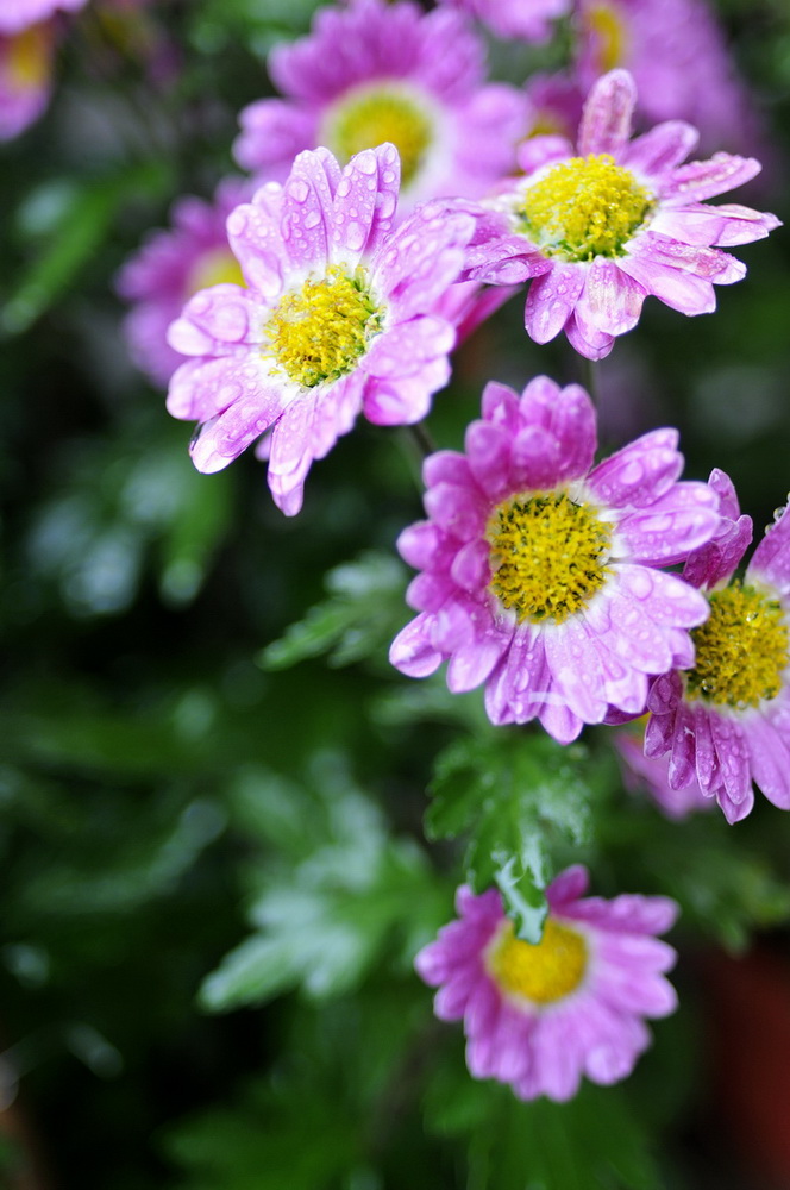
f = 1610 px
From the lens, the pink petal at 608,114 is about 0.22 meters away.
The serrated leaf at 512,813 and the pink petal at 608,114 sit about 0.10 meters from each other.
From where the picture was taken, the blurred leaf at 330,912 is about 0.29 meters away.
